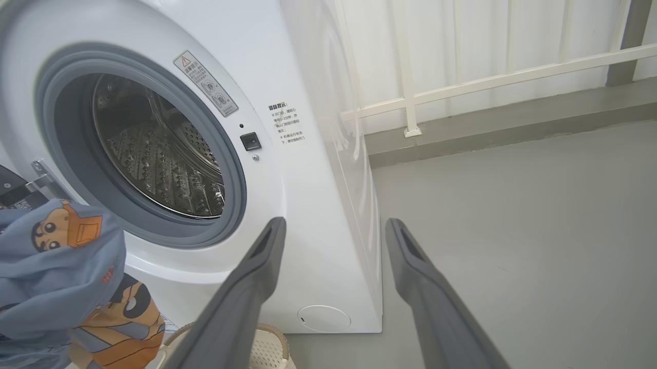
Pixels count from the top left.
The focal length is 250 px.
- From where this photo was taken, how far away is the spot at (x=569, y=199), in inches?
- 24.9 inches
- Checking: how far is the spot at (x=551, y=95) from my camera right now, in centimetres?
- 95.4 centimetres
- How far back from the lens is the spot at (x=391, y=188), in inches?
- 35.6 inches
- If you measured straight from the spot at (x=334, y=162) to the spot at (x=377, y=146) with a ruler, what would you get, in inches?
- 29.7 inches
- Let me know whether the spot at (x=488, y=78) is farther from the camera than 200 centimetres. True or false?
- false
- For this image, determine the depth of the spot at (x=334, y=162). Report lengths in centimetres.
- 32.2 centimetres
